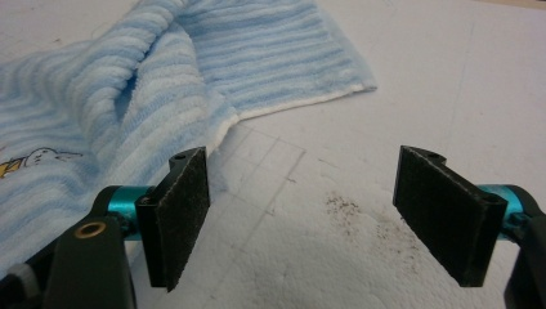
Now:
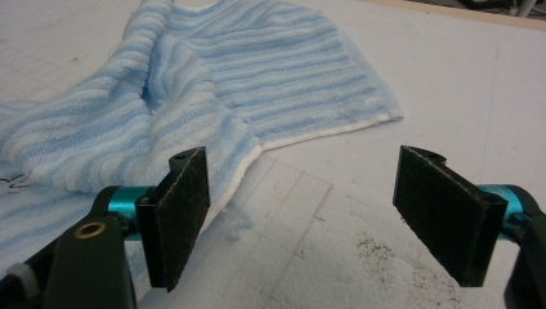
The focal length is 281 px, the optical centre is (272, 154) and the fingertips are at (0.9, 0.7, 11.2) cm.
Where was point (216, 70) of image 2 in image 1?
[197, 47]
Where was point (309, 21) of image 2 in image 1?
out of view
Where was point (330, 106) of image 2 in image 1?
[306, 78]
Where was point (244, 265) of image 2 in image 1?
[217, 223]
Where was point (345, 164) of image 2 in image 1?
[319, 131]
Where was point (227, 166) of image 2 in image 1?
[203, 133]
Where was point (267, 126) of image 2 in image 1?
[245, 97]
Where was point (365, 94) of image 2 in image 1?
[340, 66]
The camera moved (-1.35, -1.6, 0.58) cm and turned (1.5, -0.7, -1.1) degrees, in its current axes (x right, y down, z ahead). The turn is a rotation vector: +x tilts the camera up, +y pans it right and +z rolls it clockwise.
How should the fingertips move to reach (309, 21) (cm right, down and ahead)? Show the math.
Match in image 1: out of view, so can't triangulate
Depth by eye ~ 29.0 cm
Right of the camera = (x - centre x) * depth / focal length = (309 - 272) * 29.0 / 281 = 3.8 cm
Down from the camera = (y - centre y) * depth / focal length = (21 - 154) * 29.0 / 281 = -13.7 cm
From the fingertips = (right, down, depth) - fingertips = (3.8, -13.7, 29.0) - (0.9, 0.7, 11.2) = (2.9, -14.4, 17.8) cm
Between the fingers? no
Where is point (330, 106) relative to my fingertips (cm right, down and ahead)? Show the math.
Match in image 1: (306, 78)
Lens distortion: small
Corrected for the turn = (306, 78) rotated by (-1.5, 0.7, 1.1) degrees = (311, 86)
Shift in y = 86 - 106 = -20 px
Pixels from centre = 86 - 154 = -68 px
Depth = (focal length * move down - pixels from centre * move ahead) / shift = (281 * (-1.6) - (-68) * 0.58) / (-20) = (-449.6 - (-39.44)) / (-20) = -410.16 / (-20) = 20.5 cm
Right of the camera = (x - centre x) * depth / focal length = (330 - 272) * 20.5 / 281 = 4.2 cm
Down from the camera = (y - centre y) * depth / focal length = (106 - 154) * 20.5 / 281 = -3.5 cm
From the fingertips = (right, down, depth) - fingertips = (4.2, -3.5, 20.5) - (0.9, 0.7, 11.2) = (3.3, -4.2, 9.3) cm
Between the fingers? no
